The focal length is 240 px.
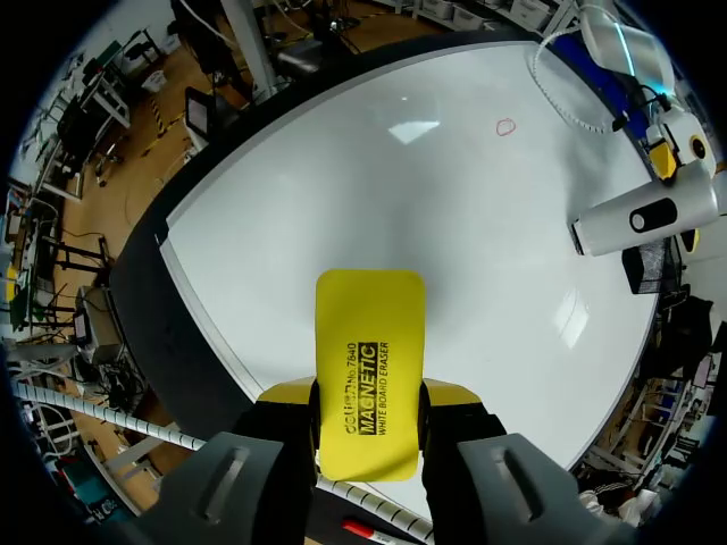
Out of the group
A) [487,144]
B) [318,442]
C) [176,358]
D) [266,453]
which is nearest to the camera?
[266,453]

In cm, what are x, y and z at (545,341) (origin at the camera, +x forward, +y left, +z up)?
(18.2, -17.3, -6.2)

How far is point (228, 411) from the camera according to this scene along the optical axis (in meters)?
0.170

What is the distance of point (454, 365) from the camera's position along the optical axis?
17.9cm

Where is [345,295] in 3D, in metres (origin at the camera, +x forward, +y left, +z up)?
(0.095, 0.009, -0.007)

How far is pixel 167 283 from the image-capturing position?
0.179 m

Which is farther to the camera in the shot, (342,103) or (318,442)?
(342,103)

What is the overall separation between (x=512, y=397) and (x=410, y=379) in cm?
16.4

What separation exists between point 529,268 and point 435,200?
110 millimetres

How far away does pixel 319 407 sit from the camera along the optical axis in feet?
0.291

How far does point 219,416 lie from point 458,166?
33.1 centimetres

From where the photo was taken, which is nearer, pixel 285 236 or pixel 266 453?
pixel 266 453

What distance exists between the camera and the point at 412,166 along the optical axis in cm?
19.4

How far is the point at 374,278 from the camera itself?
9.7cm

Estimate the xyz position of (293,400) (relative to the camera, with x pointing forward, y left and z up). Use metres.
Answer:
(0.079, 0.029, -0.046)

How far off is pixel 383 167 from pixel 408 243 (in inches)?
2.83

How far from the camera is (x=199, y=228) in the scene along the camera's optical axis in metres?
0.184

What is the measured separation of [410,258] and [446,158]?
105mm

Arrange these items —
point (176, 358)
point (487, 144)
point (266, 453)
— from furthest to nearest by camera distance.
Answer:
point (487, 144) > point (176, 358) > point (266, 453)

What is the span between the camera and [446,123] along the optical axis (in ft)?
0.660

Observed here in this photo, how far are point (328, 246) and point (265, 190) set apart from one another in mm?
81

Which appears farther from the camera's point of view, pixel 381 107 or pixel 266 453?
pixel 381 107

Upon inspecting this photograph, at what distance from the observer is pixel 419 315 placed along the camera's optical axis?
96 millimetres
